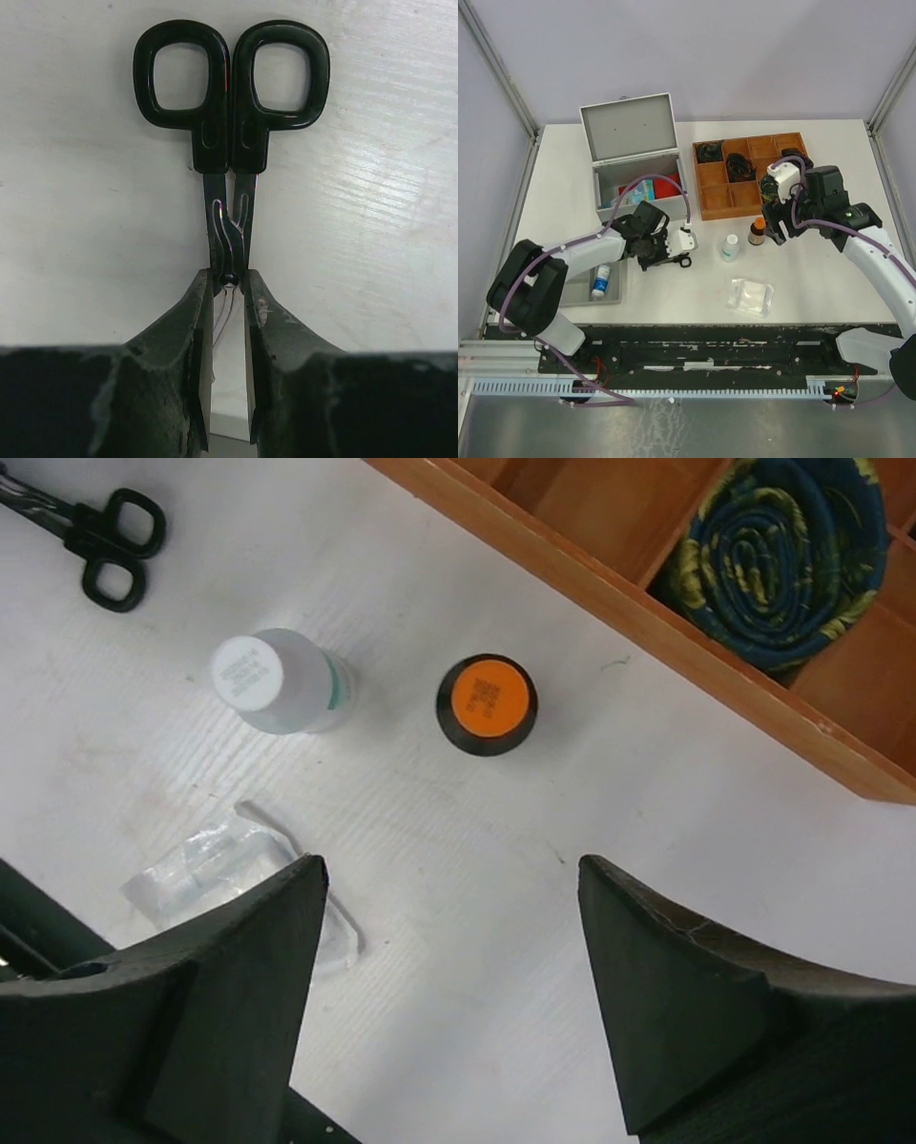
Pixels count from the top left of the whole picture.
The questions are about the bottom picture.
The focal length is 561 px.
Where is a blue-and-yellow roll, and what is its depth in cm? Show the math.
Pixel: (780, 544)
Opposite edges: (710, 493), (870, 604)
Size in pixels = √((870 − 710)² + (604 − 493)²) = 195 px
Actual size ≈ 8.2 cm
Distance = focal length × actual size ÷ size in pixels = 561 × 8.2 ÷ 195 = 23.6 cm
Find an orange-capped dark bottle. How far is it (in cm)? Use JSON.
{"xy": [484, 704], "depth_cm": 20.9}
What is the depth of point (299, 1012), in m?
0.12
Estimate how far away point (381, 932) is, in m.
0.32
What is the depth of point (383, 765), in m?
0.31
